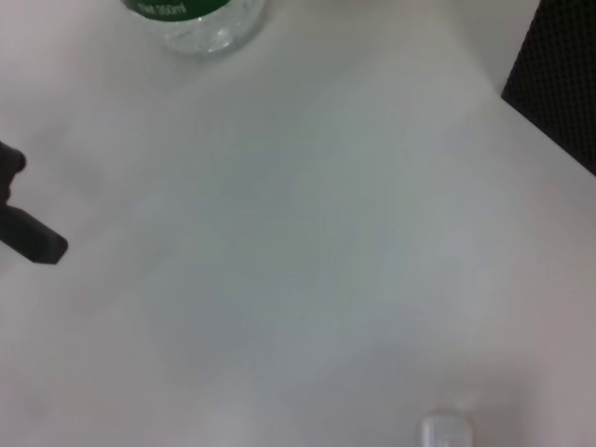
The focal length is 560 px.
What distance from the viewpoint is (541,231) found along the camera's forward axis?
0.660ft

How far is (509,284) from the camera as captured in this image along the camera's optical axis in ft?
0.650

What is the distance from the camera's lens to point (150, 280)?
217 mm

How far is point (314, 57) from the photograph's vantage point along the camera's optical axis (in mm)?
231

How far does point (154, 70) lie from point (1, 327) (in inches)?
4.72

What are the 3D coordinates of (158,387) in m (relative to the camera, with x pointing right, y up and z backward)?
(-0.053, -0.059, -0.206)

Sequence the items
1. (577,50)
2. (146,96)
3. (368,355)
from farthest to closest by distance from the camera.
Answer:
1. (146,96)
2. (368,355)
3. (577,50)

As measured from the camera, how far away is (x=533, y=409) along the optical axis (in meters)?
0.187

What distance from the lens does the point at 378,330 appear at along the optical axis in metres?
0.200

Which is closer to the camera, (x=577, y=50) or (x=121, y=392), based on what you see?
(x=577, y=50)

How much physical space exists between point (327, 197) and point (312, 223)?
1.1 centimetres

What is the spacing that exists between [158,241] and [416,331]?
10.3 cm

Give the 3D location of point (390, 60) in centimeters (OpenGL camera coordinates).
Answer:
(3.4, 6.6, -22.6)

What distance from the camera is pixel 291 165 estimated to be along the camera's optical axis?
0.724 ft

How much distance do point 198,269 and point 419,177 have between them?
0.298ft

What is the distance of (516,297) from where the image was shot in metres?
0.197

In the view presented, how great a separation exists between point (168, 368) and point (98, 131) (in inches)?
4.04

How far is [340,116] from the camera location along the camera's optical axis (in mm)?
223

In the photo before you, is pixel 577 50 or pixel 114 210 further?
pixel 114 210

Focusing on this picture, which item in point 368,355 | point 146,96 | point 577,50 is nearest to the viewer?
point 577,50

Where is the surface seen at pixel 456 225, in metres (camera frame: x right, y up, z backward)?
(0.056, 0.000, -0.206)

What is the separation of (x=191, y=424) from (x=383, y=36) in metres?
0.166

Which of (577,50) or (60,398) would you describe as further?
(60,398)
